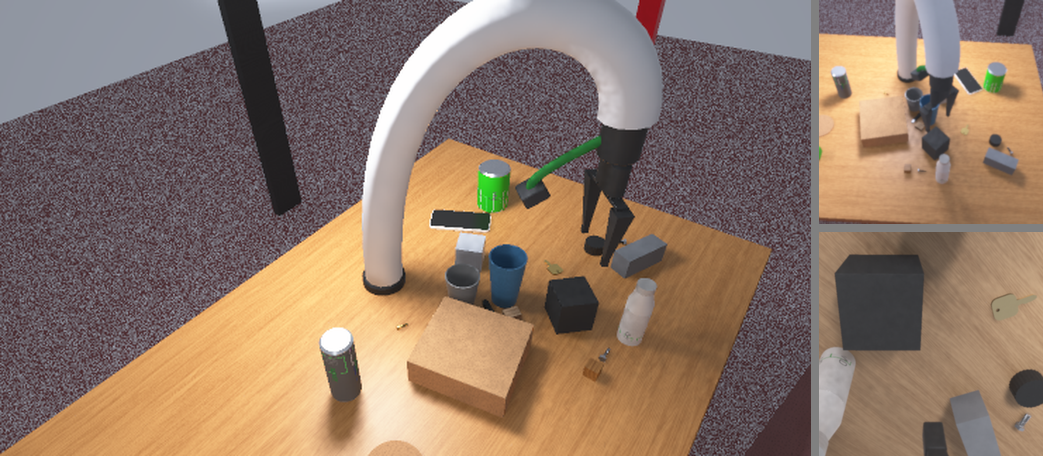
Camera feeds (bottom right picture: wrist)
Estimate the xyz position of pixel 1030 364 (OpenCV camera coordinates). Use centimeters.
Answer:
(12.1, 2.5, 35.2)

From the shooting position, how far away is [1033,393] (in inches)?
13.58

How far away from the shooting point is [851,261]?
236mm

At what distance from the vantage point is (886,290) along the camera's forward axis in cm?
21.1

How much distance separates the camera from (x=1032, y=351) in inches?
13.51

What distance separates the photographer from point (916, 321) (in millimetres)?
226

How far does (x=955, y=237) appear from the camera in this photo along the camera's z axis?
0.884 feet

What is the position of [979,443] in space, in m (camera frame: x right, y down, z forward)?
(0.059, 0.121, 0.344)

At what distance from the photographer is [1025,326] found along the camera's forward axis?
0.325 meters

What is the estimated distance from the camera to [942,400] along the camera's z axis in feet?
1.202

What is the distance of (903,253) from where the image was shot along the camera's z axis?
0.888ft
